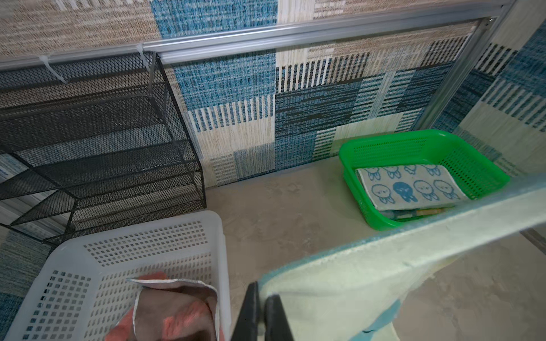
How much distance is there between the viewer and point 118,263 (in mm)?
454

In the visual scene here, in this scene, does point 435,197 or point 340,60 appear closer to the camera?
point 340,60

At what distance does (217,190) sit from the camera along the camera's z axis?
1.969ft

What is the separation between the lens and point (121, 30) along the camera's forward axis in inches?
12.24

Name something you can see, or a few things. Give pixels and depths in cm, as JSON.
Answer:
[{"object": "white basket", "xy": [133, 236], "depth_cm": 42.2}, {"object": "green basket", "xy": [414, 141], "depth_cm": 59.7}]

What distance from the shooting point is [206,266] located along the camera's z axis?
452 millimetres

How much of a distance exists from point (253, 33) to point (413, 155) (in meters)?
0.616

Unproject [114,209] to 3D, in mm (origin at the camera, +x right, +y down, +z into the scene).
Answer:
(-410, 116, 532)

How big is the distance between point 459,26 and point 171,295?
89.7 cm

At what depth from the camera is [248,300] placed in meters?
0.077

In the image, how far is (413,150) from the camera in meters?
0.616

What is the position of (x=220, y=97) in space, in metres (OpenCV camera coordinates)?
(-0.097, -0.145, 0.444)

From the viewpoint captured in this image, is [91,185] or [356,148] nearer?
[91,185]

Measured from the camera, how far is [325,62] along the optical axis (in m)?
0.458

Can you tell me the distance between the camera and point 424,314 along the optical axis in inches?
15.22

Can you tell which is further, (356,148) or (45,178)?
(356,148)

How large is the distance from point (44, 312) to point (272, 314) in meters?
0.531

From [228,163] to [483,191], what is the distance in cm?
70.3
